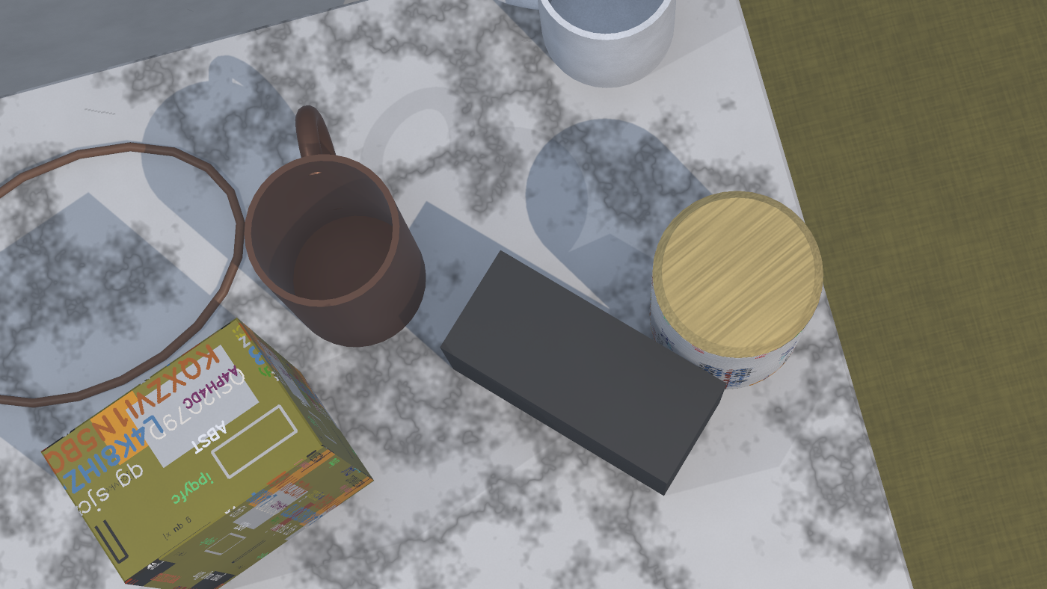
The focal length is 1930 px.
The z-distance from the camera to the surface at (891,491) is 1860 mm.
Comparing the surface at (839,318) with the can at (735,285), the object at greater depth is the surface at (839,318).
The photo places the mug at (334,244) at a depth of 957 mm.
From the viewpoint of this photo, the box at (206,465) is 782 mm away.
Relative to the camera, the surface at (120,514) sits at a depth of 780 mm.
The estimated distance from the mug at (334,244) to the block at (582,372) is 159 mm.
